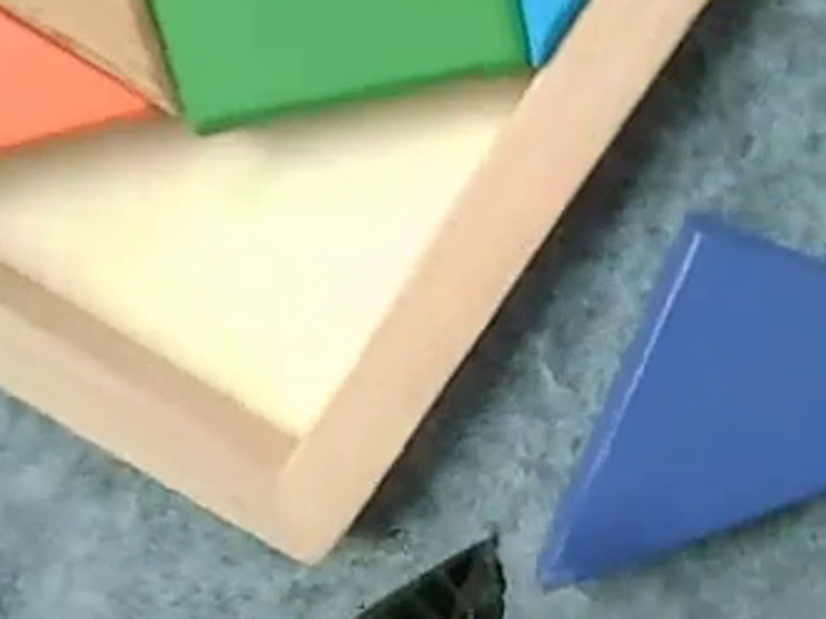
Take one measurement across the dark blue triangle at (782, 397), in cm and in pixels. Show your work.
Physical span ≈ 3.3 cm
Edges: (716, 216), (818, 495)
Span in pixels = √((818 - 716)² + (495 - 216)²) = 297 px
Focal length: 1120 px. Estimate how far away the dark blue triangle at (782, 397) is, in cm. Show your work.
Distance from the camera = focal length · physical span / span in pixels = 1120 · 3.3 / 297 = 12.4 cm
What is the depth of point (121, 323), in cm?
12.9
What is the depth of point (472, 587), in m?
0.120
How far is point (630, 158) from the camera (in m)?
0.124
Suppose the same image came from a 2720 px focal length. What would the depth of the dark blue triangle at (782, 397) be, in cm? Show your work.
Distance from the camera = focal length · physical span / span in pixels = 2720 · 3.3 / 297 = 30.2 cm
